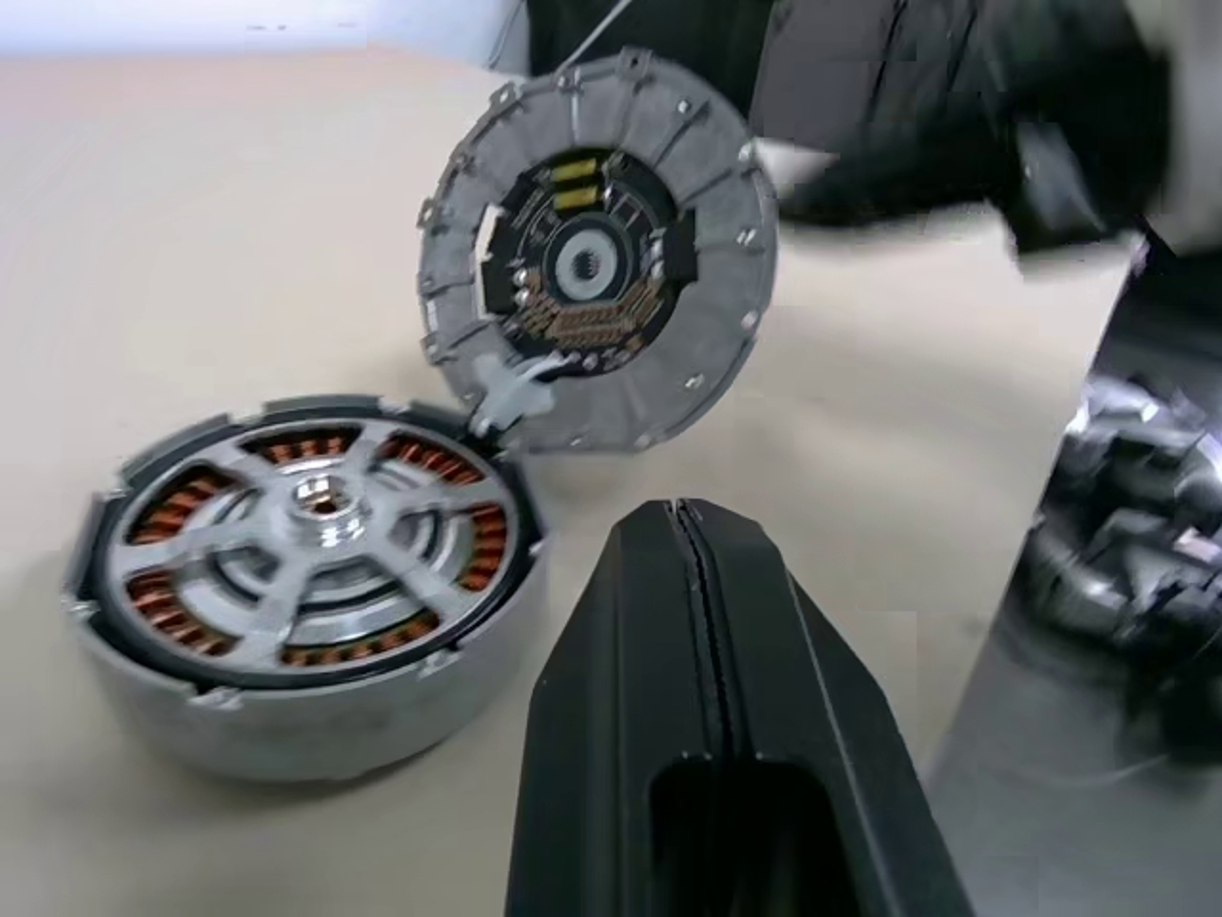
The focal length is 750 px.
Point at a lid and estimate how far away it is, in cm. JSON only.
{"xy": [600, 218], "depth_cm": 18.3}
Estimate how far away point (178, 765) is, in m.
0.144
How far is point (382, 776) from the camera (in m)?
0.146
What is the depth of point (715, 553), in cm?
7.7
